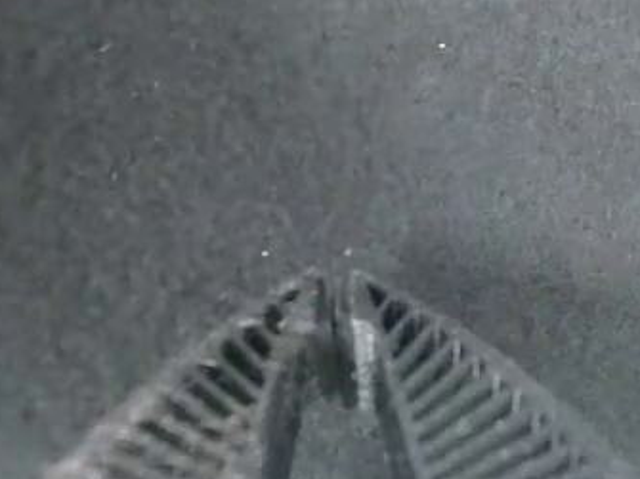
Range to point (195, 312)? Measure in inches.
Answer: 6.2
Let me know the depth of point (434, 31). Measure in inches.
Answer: 6.4
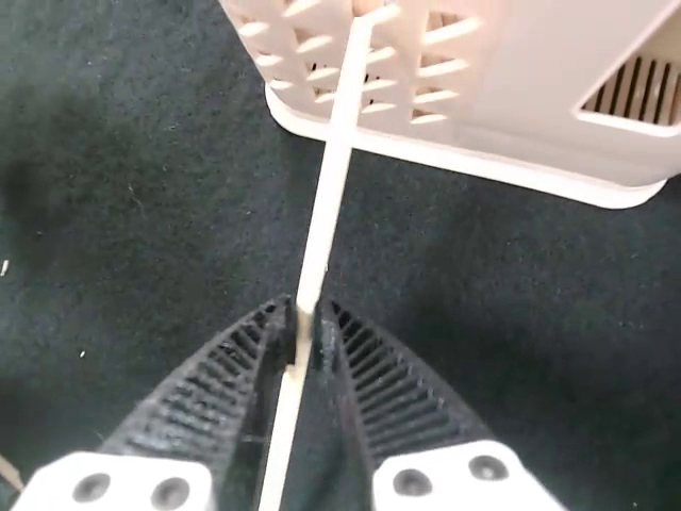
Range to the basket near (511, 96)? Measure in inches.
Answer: 4.3
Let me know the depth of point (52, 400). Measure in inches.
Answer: 6.7
